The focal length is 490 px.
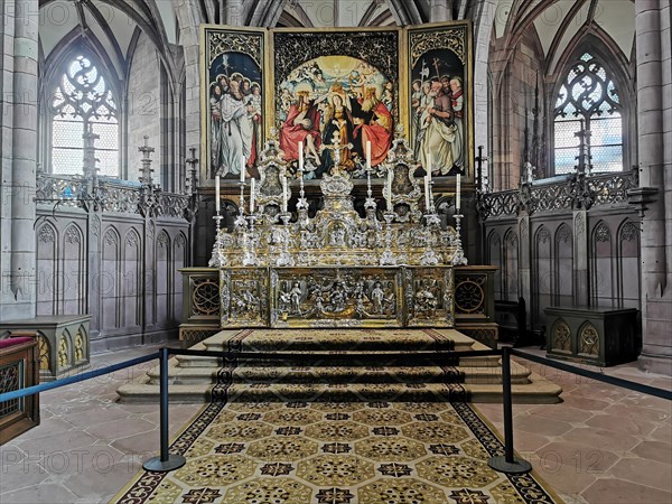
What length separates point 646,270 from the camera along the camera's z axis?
25.2 feet

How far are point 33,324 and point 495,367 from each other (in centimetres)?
654

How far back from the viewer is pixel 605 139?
17.7 metres

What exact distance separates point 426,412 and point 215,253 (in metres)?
4.34

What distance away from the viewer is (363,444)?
4.51 metres

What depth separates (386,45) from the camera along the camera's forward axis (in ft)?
30.7

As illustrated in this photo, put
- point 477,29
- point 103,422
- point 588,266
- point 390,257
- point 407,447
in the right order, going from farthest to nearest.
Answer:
point 477,29 > point 588,266 > point 390,257 > point 103,422 > point 407,447

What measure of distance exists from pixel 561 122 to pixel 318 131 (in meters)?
12.5

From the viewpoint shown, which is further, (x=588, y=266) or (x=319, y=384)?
(x=588, y=266)

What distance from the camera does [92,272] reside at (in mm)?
9711

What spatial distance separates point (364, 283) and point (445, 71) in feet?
14.3

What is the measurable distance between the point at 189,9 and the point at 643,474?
39.8 ft

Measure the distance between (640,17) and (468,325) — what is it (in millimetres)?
5676

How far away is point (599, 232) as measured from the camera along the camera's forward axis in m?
9.43

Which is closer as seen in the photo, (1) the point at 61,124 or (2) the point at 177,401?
(2) the point at 177,401

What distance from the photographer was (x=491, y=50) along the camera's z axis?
15930 millimetres

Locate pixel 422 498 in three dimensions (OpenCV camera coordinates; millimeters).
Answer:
(615, 1751, 3473)

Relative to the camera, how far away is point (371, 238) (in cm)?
817

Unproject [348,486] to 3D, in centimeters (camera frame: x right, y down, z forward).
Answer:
(10, 176, 367)

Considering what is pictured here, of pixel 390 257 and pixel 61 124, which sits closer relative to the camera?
pixel 390 257

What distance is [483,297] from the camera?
801cm

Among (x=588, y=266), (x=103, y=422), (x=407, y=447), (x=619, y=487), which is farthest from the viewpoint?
(x=588, y=266)

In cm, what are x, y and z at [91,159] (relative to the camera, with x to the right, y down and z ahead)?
(-490, -185, 980)
